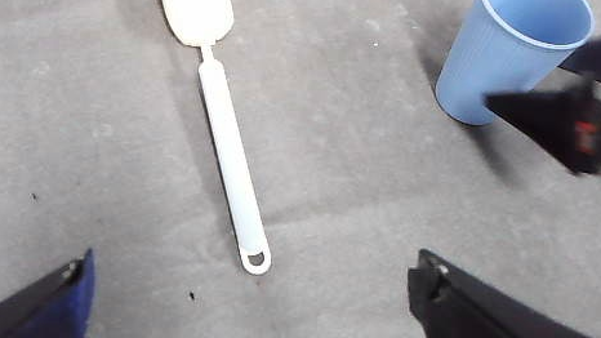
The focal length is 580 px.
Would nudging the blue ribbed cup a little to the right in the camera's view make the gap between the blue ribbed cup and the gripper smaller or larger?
larger
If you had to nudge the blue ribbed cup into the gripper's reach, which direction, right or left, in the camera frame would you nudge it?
left
